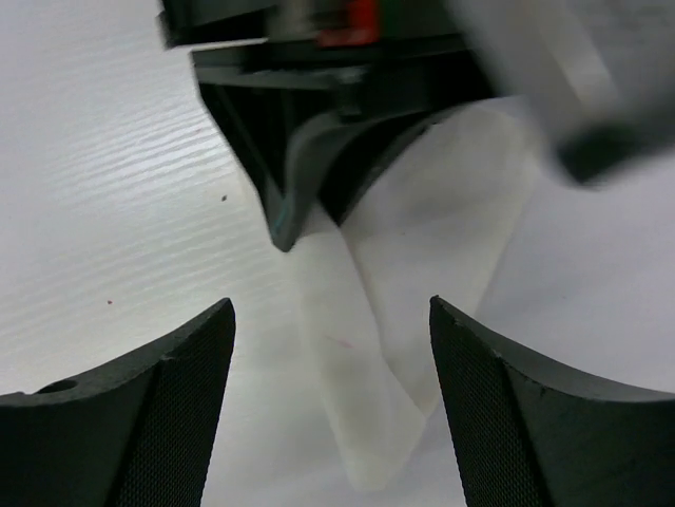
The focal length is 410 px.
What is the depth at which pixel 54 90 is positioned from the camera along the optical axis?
0.661 ft

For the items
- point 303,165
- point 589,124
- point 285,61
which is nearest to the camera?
point 589,124

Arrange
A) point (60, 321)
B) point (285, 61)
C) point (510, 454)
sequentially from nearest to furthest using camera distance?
point (510, 454), point (285, 61), point (60, 321)

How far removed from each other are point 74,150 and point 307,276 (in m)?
0.131

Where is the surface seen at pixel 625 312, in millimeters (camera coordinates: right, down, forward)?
(159, 31, 223)

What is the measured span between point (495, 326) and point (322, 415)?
102 mm

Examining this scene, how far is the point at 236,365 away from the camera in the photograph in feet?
0.685

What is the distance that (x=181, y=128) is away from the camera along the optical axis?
206mm

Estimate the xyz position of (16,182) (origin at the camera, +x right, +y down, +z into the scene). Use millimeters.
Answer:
(-157, -36, 201)

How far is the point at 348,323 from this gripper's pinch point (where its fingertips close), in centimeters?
6.2

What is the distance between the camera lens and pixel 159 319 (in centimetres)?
20.6

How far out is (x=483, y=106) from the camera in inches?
8.50

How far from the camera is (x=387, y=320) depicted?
214mm

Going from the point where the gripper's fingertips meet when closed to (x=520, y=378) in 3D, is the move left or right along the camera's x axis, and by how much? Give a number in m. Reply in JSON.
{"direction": "right", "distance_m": 0.040}

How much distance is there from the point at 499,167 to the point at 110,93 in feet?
0.663

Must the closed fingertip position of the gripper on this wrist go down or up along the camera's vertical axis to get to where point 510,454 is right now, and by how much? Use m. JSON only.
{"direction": "down", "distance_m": 0.019}

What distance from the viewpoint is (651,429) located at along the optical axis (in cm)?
4.6

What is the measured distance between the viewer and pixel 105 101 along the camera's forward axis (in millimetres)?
203

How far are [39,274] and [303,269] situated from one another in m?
0.130

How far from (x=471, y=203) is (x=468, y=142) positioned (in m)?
0.032

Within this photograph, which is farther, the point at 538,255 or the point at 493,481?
the point at 538,255

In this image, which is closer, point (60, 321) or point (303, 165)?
point (303, 165)

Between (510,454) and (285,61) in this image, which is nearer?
(510,454)

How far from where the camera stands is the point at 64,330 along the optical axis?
203mm

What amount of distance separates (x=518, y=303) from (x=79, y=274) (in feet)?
0.740

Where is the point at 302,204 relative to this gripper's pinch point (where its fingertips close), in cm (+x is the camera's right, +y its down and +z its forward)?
(-1.1, -4.0, 0.7)

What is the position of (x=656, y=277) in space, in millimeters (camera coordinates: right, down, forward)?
(176, 12, 224)
